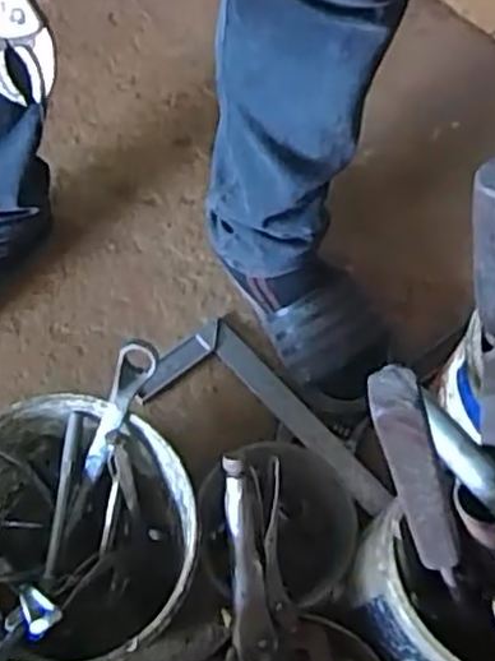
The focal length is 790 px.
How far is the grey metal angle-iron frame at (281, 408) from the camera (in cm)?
78.2
